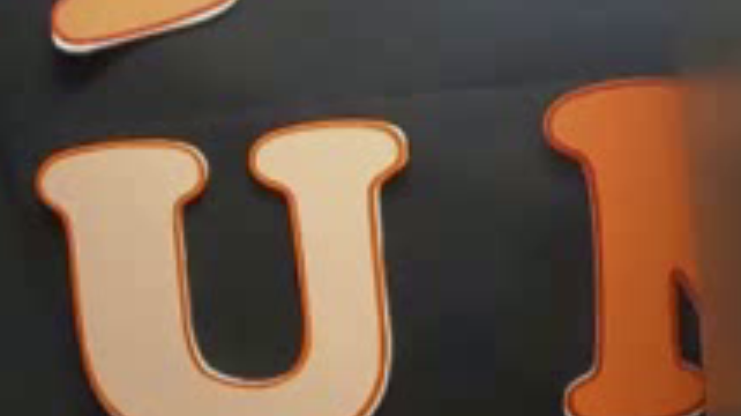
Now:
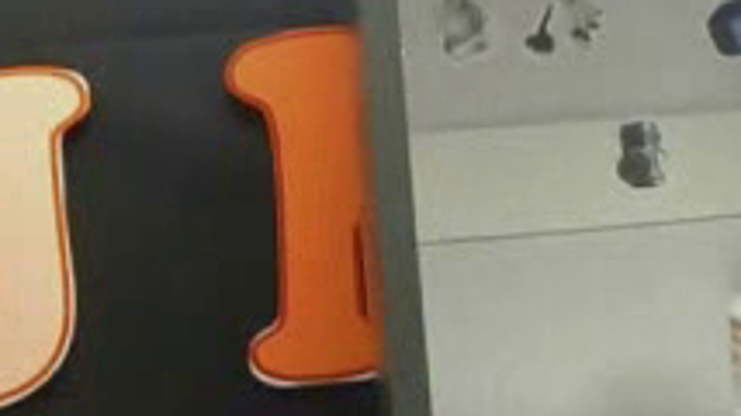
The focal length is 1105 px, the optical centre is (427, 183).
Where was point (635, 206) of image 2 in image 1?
out of view
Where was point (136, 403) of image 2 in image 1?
out of view
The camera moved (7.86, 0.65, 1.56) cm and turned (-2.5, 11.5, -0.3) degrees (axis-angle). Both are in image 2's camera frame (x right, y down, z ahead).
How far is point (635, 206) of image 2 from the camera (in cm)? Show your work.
Match in image 1: out of view, so can't triangulate
Depth ≈ 69.5 cm
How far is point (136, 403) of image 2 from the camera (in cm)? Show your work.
Match in image 1: out of view, so can't triangulate
Depth ≈ 85.4 cm
